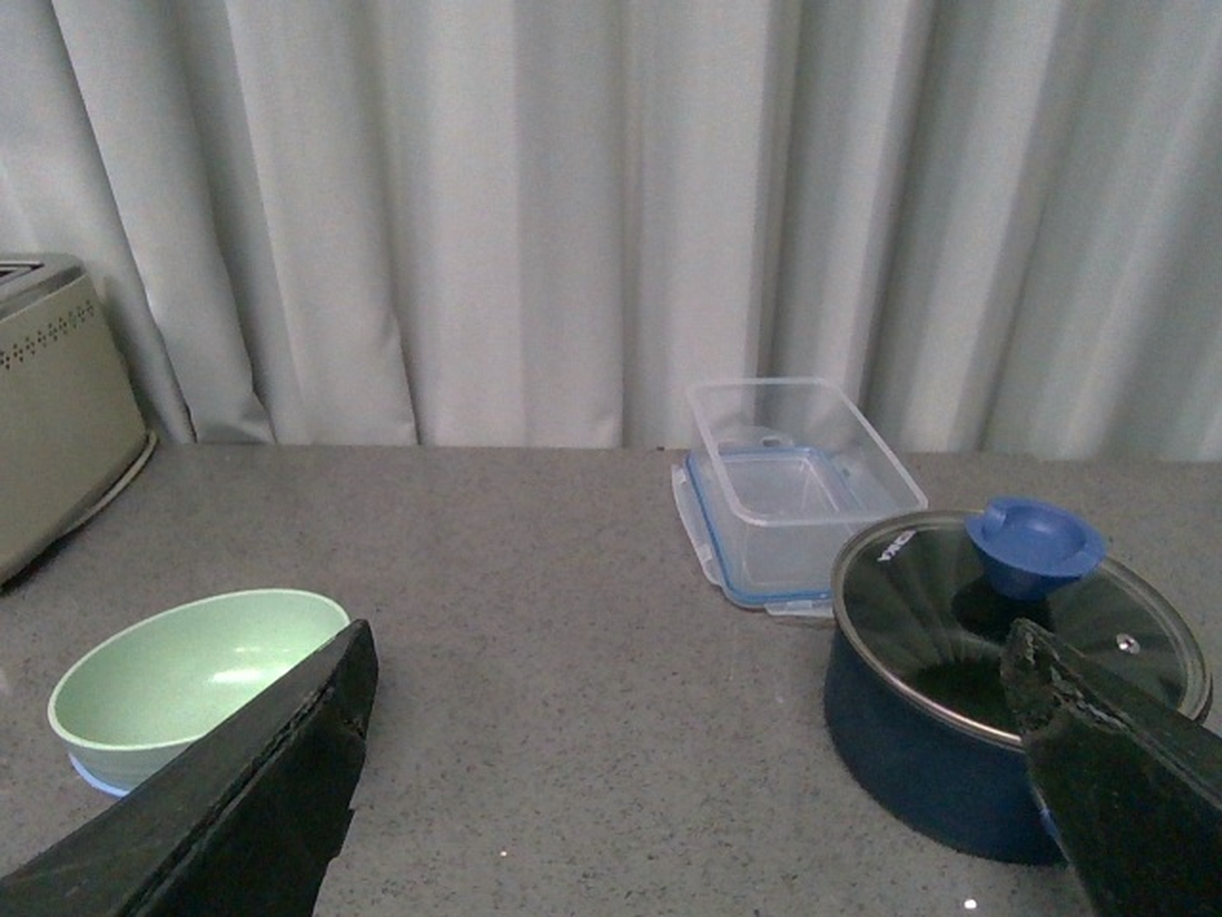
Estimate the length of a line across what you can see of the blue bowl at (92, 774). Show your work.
Physical size ≈ 12.8 cm
Opposite edges: (66, 753), (285, 589)
Size in pixels = √((285 − 66)² + (753 − 589)²) = 274 px
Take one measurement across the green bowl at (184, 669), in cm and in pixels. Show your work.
Physical size ≈ 12.8 cm
Opposite edges: (67, 754), (284, 589)
Size in pixels = √((284 − 67)² + (754 − 589)²) = 273 px
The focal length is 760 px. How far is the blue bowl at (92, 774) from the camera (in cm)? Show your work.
Depth = focal length × physical size / size in pixels = 760 × 12.8 / 274 = 35.5 cm
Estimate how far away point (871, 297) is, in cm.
64.3
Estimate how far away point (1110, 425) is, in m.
0.69
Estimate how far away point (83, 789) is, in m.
0.39
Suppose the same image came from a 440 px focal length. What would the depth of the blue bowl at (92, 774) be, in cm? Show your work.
Depth = focal length × physical size / size in pixels = 440 × 12.8 / 274 = 20.6 cm
